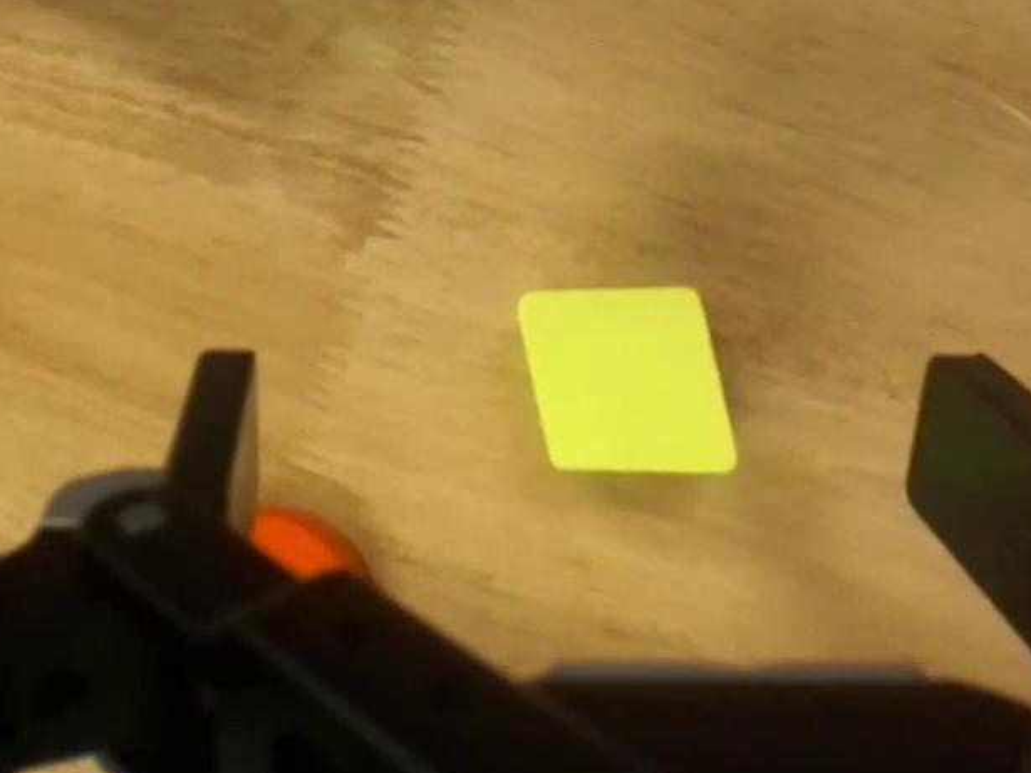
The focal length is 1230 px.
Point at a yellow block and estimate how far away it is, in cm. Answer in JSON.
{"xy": [621, 346], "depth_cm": 18.9}
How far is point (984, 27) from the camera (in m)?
0.21
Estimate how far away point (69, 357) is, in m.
0.25
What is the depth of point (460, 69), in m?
0.23
